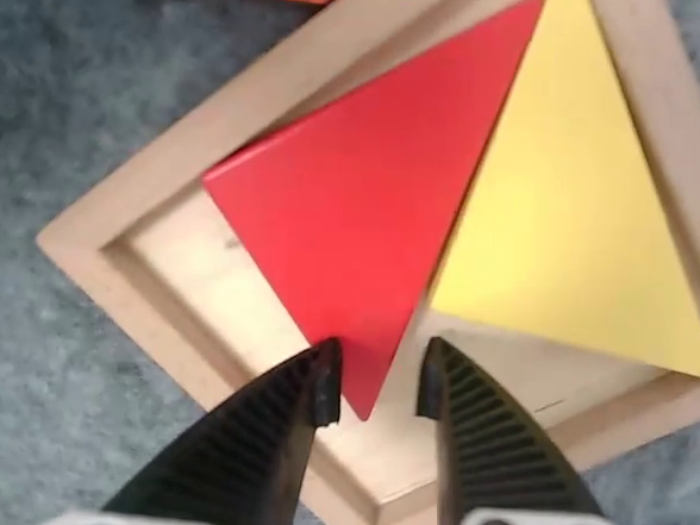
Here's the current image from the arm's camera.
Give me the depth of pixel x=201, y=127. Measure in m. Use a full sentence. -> The distance between the lens and pixel x=201, y=127 is 0.104 m.
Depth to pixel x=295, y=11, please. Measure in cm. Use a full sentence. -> Pixel x=295, y=11 has a depth from the camera of 9.9 cm.
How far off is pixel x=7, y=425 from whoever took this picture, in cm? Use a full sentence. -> Pixel x=7, y=425 lies at roughly 14.3 cm from the camera.
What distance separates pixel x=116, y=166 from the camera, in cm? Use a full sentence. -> Measured from the camera, pixel x=116, y=166 is 11.2 cm away.
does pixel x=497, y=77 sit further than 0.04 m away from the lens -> yes
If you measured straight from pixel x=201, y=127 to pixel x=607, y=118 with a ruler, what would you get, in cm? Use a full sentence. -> Between pixel x=201, y=127 and pixel x=607, y=118, the distance is 7.8 cm.
